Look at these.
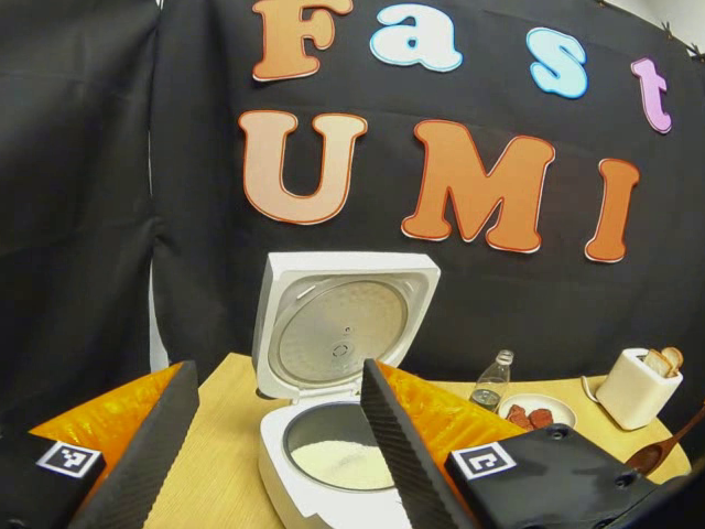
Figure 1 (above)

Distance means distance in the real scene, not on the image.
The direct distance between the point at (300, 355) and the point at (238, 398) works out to 343 millimetres.
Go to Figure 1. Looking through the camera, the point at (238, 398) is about 661 millimetres away.
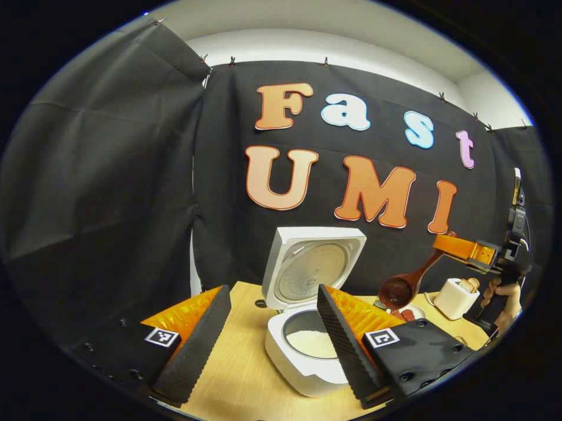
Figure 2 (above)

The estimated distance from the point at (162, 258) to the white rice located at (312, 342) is 670 millimetres.
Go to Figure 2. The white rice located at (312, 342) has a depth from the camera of 384 millimetres.
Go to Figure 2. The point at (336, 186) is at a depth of 756 millimetres.
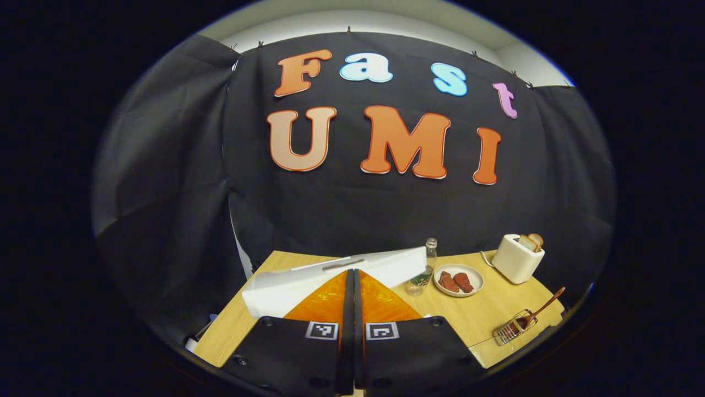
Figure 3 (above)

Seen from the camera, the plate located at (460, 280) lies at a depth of 470 millimetres.
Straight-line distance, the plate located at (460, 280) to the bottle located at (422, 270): 446 millimetres.
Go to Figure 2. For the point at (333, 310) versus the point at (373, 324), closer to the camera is the point at (373, 324).
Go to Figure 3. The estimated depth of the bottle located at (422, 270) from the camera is 195 millimetres.
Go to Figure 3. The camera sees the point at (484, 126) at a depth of 568 millimetres.
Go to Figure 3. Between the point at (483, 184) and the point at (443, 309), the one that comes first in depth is the point at (443, 309).
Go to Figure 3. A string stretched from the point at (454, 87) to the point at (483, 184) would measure 528 millimetres.
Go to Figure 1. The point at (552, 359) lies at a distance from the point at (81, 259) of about 1240 millimetres.
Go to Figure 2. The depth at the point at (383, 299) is 281 millimetres.
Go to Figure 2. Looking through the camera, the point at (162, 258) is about 649 millimetres away.
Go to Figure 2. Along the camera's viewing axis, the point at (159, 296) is 607 millimetres out.
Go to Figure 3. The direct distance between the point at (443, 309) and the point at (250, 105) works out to 1204 millimetres.
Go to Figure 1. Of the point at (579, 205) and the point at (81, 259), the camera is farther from the point at (579, 205).
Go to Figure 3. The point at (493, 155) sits 600 millimetres from the camera.
